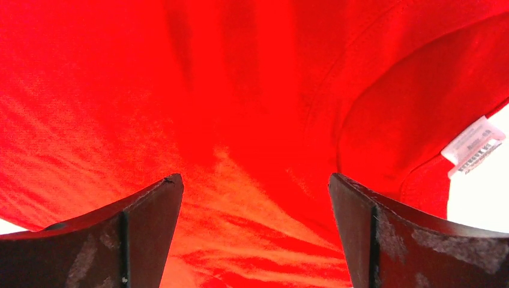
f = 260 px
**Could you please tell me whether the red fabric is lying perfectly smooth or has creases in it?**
The red fabric has some creases in it.

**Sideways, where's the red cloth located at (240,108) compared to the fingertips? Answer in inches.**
0.4 inches to the left

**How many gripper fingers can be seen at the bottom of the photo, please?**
Two

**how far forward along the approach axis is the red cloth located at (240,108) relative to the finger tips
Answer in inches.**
1.6 inches

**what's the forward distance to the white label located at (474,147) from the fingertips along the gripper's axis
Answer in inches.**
0.4 inches

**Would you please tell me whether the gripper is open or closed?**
It's open.

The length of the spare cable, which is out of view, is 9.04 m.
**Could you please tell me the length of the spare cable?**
9.04 m

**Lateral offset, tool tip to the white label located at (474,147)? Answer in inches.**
4.8 inches to the right

